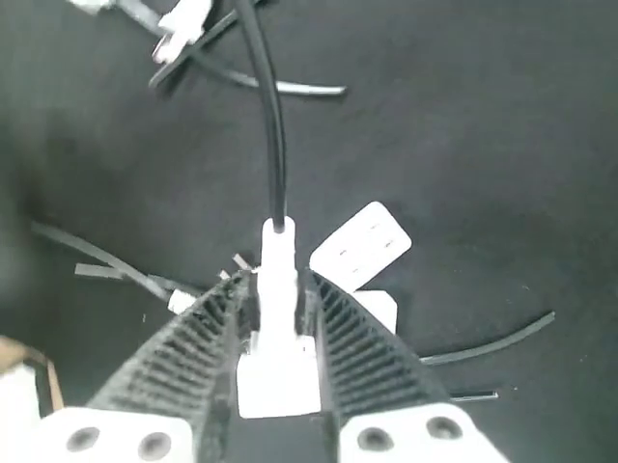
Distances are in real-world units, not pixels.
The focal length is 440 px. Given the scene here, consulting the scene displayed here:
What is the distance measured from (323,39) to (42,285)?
215 millimetres

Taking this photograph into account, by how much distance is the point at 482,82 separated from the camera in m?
0.235

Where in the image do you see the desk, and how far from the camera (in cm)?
(483,116), 23.8 cm

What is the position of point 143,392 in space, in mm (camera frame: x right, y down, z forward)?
(-31, 32, 85)

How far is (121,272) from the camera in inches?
10.13

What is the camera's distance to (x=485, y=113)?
0.779 ft

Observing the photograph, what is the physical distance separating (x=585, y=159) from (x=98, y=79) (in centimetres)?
27.0

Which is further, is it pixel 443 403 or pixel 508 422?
pixel 508 422

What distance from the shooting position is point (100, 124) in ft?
0.808

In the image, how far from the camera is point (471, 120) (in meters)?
0.238

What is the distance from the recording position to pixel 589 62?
23.2cm

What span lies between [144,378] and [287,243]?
5.5 cm

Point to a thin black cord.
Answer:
[272,145]

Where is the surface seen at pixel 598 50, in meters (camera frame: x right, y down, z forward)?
(0.155, -0.092, 0.231)

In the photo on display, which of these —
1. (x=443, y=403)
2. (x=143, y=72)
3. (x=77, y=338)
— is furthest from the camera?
(x=77, y=338)

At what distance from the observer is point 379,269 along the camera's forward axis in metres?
0.251

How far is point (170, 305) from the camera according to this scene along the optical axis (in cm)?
25.8

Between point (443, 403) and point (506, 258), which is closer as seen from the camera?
point (443, 403)

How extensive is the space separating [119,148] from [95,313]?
0.325 ft
